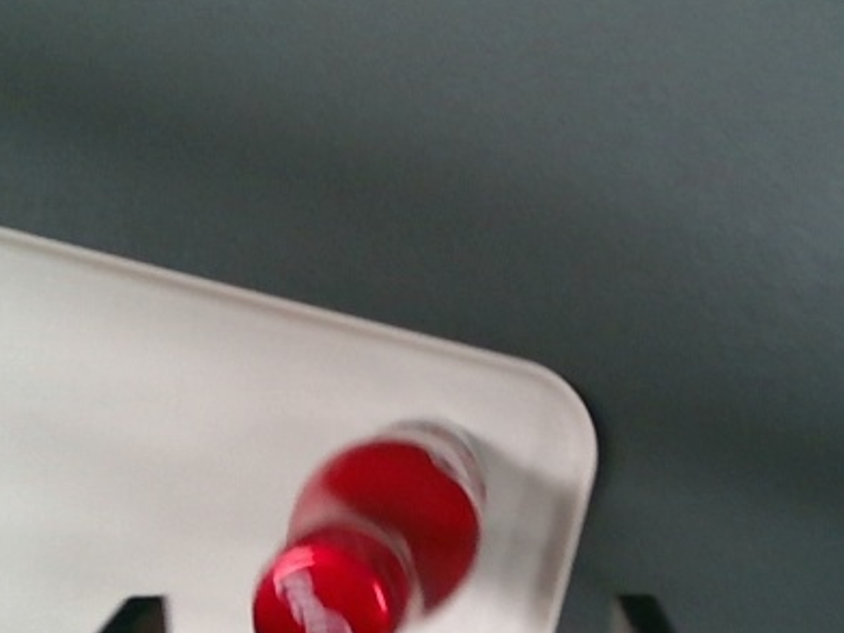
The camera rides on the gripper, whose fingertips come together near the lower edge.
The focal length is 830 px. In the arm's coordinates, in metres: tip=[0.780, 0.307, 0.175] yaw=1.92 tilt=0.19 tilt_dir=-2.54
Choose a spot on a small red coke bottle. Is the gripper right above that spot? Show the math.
Small red coke bottle: at (384, 537)
Spot straight below the gripper: (385, 609)
Offset right in the image ≈ -0.003 m
Offset up in the image ≈ 0.011 m
Image right, in the arm's axes = (cos(yaw), sin(yaw)) = (cos(1.92), sin(1.92)) = (-0.342, 0.940)
Image up, in the arm's axes = (-sin(yaw), cos(yaw)) = (-0.940, -0.342)
Move = offset right · image right + offset up · image up = -0.003 · (-0.342, 0.940) + 0.011 · (-0.940, -0.342) = (-0.009, -0.007) m
Target = tip + move = (0.780, 0.307) + (-0.009, -0.007) = (0.771, 0.300) m
Distance to move = √((-0.009)² + (-0.007)²) = 0.011 m
Lined up (within 0.02 m)? 0.011 < 0.02, so yes
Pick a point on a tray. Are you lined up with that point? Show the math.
Tray: at (5, 433)
Spot straight below the gripper: (385, 609)
Offset right in the image ≈ -0.181 m
Offset up in the image ≈ 0.024 m
Image right, in the arm's axes = (cos(yaw), sin(yaw)) = (cos(1.92), sin(1.92)) = (-0.342, 0.940)
Image up, in the arm's axes = (-sin(yaw), cos(yaw)) = (-0.940, -0.342)
Move = offset right · image right + offset up · image up = -0.181 · (-0.342, 0.940) + 0.024 · (-0.940, -0.342) = (0.039, -0.178) m
Target = tip + move = (0.780, 0.307) + (0.039, -0.178) = (0.819, 0.129) m
Distance to move = √(0.039² + (-0.178)²) = 0.182 m
Lined up (within 0.02 m)? 0.182 ≥ 0.02, so no
